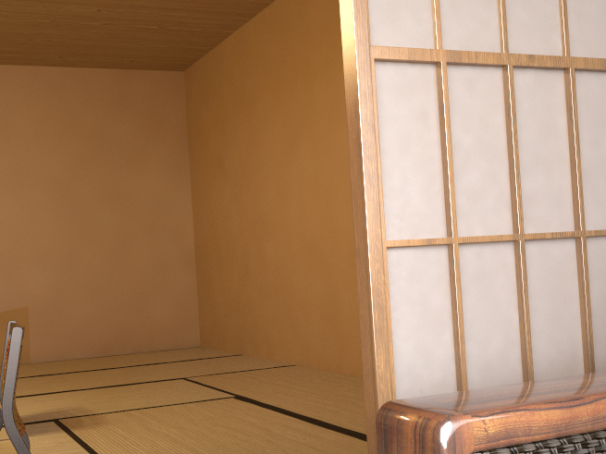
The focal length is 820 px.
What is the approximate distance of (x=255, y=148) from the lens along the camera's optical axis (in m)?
6.06

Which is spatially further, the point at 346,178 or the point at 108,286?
the point at 108,286

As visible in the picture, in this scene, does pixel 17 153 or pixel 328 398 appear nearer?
pixel 328 398

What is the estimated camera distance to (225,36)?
6431mm

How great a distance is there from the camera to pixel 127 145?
7144 mm

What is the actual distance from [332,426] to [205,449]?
0.60 meters

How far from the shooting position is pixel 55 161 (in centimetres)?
685

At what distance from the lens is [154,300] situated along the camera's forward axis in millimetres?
7153

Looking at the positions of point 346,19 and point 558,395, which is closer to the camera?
point 558,395

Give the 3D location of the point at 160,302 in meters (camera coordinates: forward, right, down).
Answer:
(7.18, -1.26, 0.67)

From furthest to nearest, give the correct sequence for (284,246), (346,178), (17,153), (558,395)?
1. (17,153)
2. (284,246)
3. (346,178)
4. (558,395)

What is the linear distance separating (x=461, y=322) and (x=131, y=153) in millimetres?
6152

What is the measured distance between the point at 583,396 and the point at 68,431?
3106 mm

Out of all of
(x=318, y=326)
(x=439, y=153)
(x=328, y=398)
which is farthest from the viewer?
(x=318, y=326)

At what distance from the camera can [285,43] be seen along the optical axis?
5556mm

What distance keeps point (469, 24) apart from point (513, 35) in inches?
8.7

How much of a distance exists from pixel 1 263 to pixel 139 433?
3653mm

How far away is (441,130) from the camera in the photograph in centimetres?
134

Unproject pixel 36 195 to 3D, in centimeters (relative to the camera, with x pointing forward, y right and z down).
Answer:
(676, -224, -27)

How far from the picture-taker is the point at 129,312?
7.04 meters

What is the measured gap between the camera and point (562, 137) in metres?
3.10

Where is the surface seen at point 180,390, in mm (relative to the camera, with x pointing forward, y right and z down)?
(4670, -704, 945)

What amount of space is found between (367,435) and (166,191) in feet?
20.3
